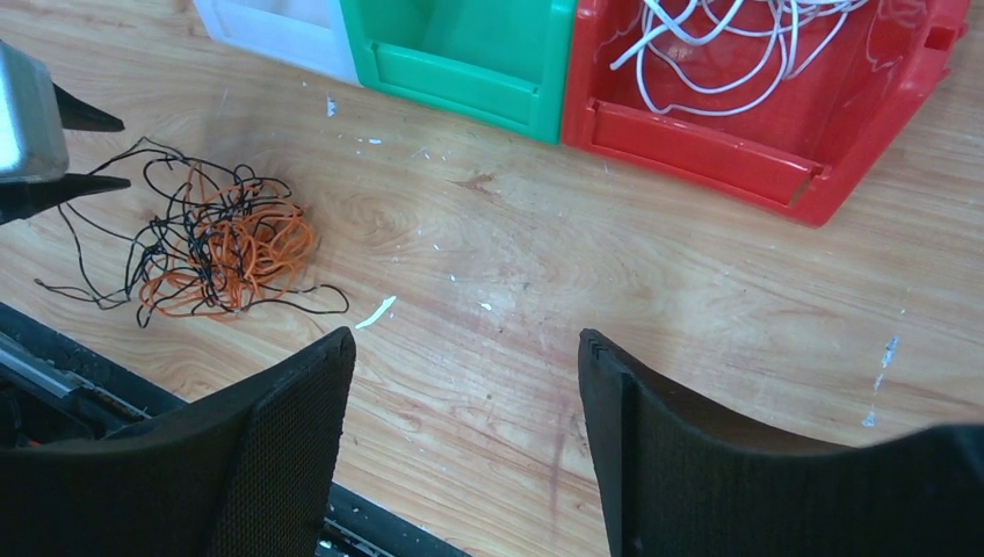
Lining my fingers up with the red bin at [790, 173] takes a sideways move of 127 millimeters right.
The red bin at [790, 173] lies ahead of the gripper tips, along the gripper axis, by 79 millimeters.
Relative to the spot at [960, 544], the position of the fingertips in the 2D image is higher.
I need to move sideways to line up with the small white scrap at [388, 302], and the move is 55 millimeters left.
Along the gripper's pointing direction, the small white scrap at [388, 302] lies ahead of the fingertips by 103 millimeters.
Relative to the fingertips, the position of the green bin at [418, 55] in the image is higher.
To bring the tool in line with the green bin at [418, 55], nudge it left.
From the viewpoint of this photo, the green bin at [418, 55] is 252 millimeters away.
